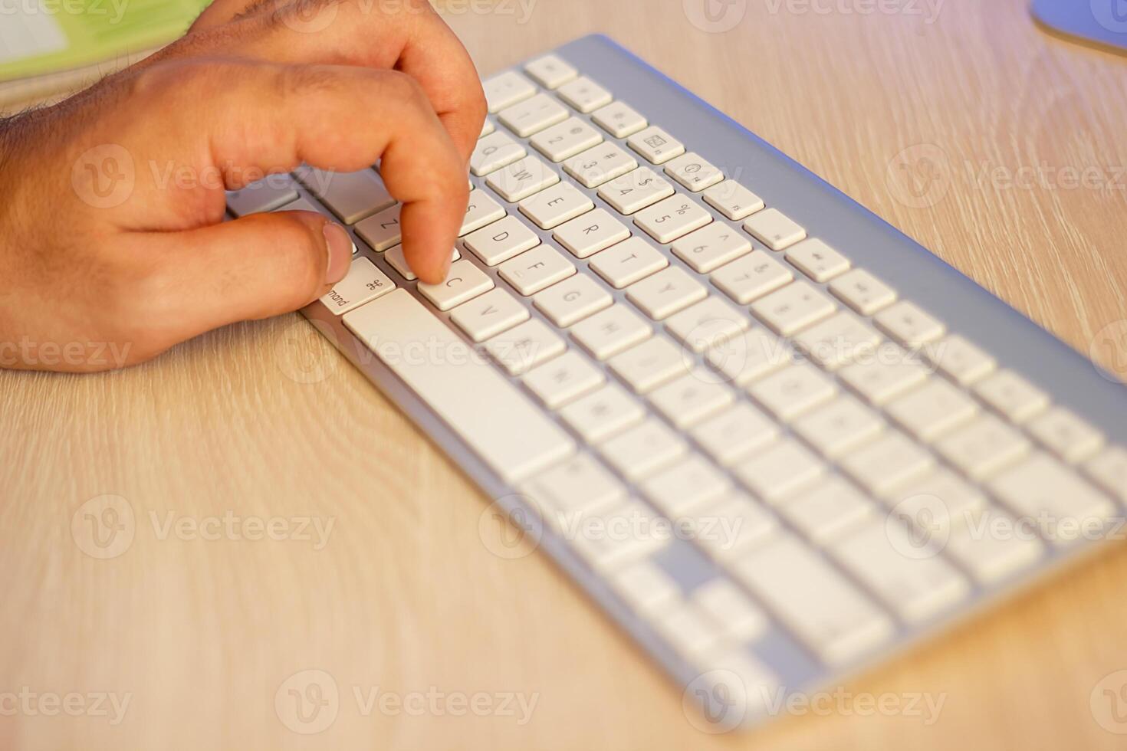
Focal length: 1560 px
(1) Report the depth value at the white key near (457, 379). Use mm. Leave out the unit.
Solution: 493
